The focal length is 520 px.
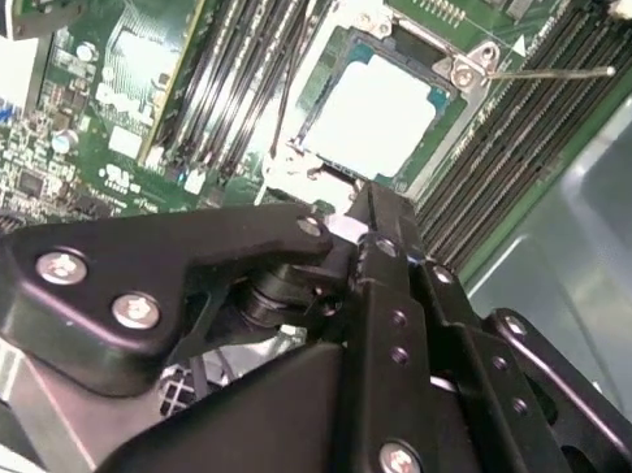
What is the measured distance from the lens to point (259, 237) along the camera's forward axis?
100 mm

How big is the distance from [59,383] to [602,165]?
0.226 m

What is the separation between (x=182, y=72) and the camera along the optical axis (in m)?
0.202

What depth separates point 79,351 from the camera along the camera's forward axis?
0.214ft

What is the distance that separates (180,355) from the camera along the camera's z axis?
96 millimetres

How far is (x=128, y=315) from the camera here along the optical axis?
0.225 feet

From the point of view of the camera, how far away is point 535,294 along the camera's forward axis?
21.9cm

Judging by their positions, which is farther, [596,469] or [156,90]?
[156,90]

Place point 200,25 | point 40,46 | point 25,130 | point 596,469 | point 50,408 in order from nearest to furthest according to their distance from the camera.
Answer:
1. point 50,408
2. point 596,469
3. point 200,25
4. point 40,46
5. point 25,130

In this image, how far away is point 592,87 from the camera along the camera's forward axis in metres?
0.214

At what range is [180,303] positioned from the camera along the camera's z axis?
7.5 cm

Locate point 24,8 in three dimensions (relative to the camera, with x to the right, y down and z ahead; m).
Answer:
(-0.084, -0.066, 0.153)

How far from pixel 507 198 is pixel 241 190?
5.11 inches

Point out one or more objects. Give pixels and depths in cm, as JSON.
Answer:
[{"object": "cpu", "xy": [381, 113], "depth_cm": 22.2}]

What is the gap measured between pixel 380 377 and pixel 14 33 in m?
0.155

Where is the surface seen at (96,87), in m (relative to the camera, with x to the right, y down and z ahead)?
(-0.098, -0.067, 0.235)

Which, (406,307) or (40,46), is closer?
(406,307)

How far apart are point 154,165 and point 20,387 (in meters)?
0.197
